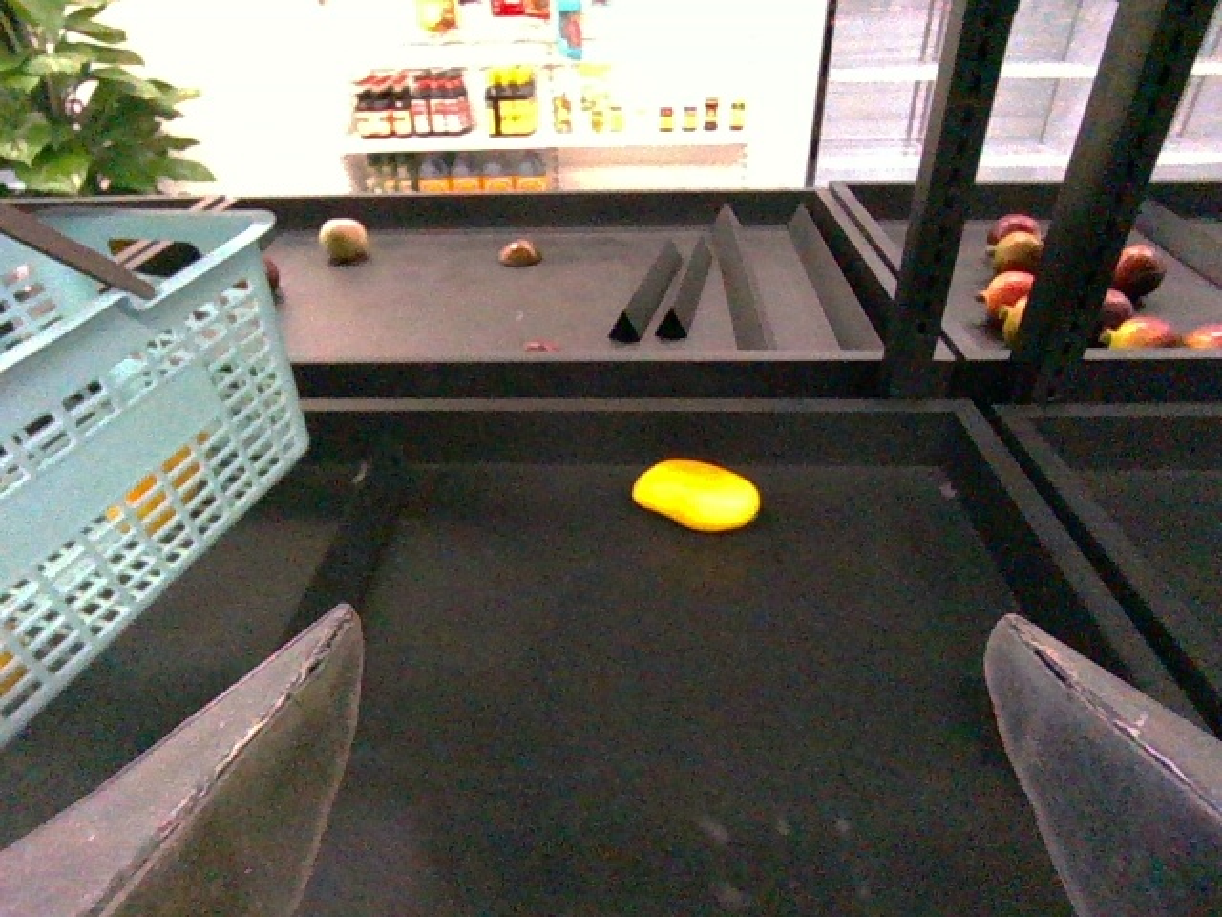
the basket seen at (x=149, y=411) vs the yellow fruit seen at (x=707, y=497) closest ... basket
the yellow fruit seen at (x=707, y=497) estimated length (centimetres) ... 11.7
